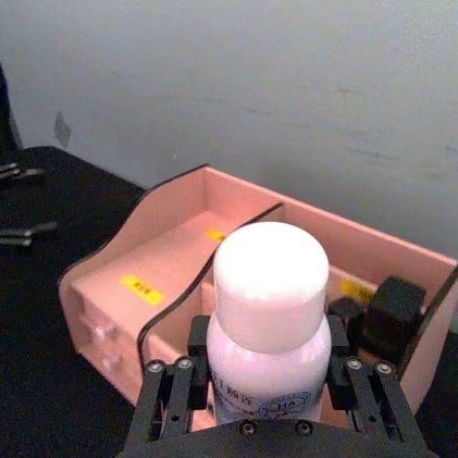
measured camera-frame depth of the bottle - 12 cm
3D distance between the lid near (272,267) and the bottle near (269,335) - 2 cm
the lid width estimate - 3 cm
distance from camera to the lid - 12 cm
